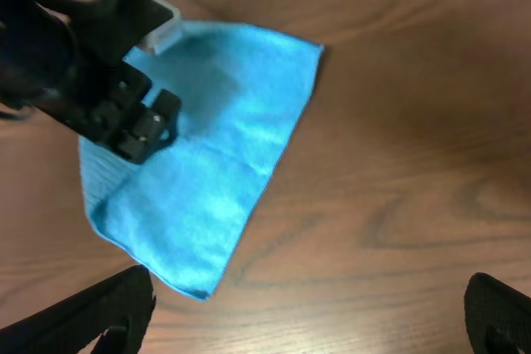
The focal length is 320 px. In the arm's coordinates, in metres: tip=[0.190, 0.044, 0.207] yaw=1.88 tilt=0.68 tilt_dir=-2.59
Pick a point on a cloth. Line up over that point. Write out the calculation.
Cloth: pixel (168, 205)
Going straight down, the gripper lands at: (353, 267)
Gap right in the picture ≈ -0.197 m
Gap up in the picture ≈ 0.062 m
Picture right, in the arm's axes = (cos(yaw), sin(yaw)) = (cos(1.88), sin(1.88)) = (-0.304, 0.953)
Picture up, in the arm's axes = (-sin(yaw), cos(yaw)) = (-0.953, -0.304)
Move = gap right * picture right + gap up * picture up = -0.197 * (-0.304, 0.953) + 0.062 * (-0.953, -0.304) = (0.001, -0.207) m
Target = tip + move = (0.190, 0.044) + (0.001, -0.207) = (0.191, -0.163) m
Distance to move = sqrt(0.001^2 + (-0.207)^2) = 0.207 m
Lined up to begin with (within 0.02 m)? 0.207 >= 0.02, so no
